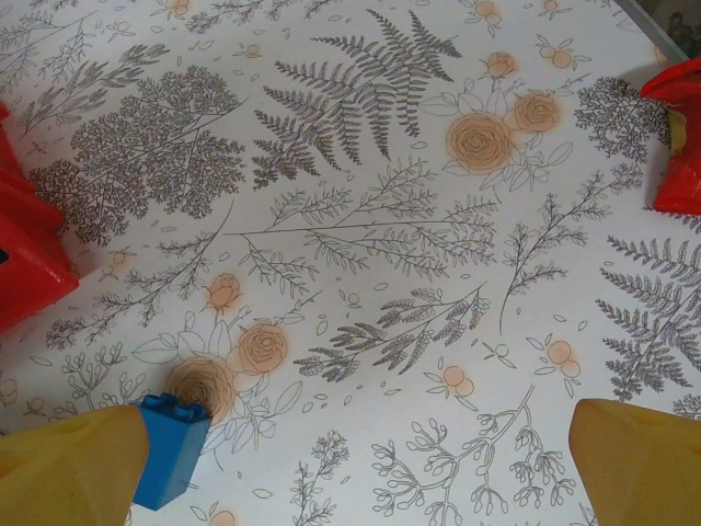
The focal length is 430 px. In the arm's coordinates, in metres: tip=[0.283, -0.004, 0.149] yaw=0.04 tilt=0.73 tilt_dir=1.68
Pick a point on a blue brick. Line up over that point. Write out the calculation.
Blue brick: at (170, 449)
Going straight down, the gripper lands at: (373, 404)
Offset right in the image ≈ -0.092 m
Offset up in the image ≈ -0.017 m
Image right, in the arm's axes = (cos(yaw), sin(yaw)) = (cos(0.04), sin(0.04)) = (0.999, 0.040)
Image up, in the arm's axes = (-sin(yaw), cos(yaw)) = (-0.040, 0.999)
Move = offset right × image right + offset up × image up = -0.092 × (0.999, 0.040) + (-0.017) × (-0.040, 0.999) = (-0.091, -0.021) m
Goal = tip + move = (0.283, -0.004) + (-0.091, -0.021) = (0.192, -0.025) m
Distance to move = √((-0.091)² + (-0.021)²) = 0.093 m
Lined up before moving (within 0.02 m)? 0.093 ≥ 0.02, so no
